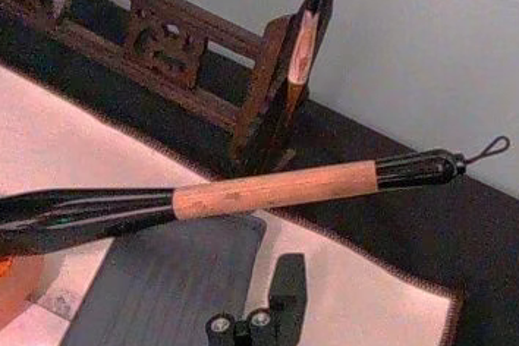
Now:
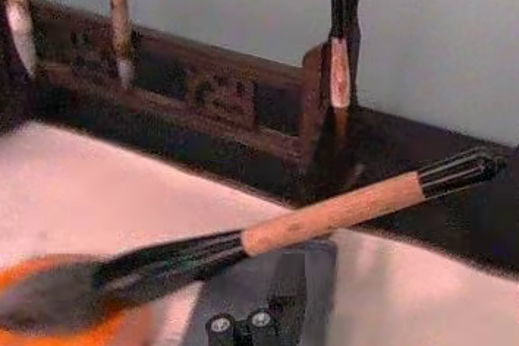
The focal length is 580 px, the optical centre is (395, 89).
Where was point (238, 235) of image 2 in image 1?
[167, 194]
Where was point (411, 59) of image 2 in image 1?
[358, 55]
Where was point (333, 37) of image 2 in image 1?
[306, 10]
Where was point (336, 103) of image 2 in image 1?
[292, 79]
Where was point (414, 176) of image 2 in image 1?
[368, 166]
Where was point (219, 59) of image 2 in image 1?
[172, 7]
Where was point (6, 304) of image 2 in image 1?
out of view
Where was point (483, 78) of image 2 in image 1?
[425, 88]
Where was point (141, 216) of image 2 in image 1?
[43, 158]
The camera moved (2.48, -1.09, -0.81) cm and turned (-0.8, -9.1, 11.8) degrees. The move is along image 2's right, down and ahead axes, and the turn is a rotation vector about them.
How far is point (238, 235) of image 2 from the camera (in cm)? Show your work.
In image 1: (167, 194)
Lens distortion: small
Corrected for the turn = (167, 194) rotated by (0.8, 9.1, -11.8) degrees = (292, 214)
Shift in x = 292 - 238 = 54 px
Pixels from centre = 292 - 395 = -103 px
Depth = (focal length · move right - pixels from centre · move ahead) / shift = (580 · 2.48 - (-103) · (-0.81)) / 54 = (1438.4 - 83.43) / 54 = 1354.97 / 54 = 25.1 cm
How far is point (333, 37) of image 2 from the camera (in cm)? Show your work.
In image 1: (306, 10)
Lens distortion: small
Corrected for the turn = (306, 10) rotated by (0.8, 9.1, -11.8) degrees = (383, 13)
Shift in x = 383 - 333 = 50 px
Pixels from centre = 383 - 395 = -12 px
Depth = (focal length · move right - pixels from centre · move ahead) / shift = (580 · 2.48 - (-12) · (-0.81)) / 50 = (1438.4 - 9.72) / 50 = 1428.68 / 50 = 28.6 cm
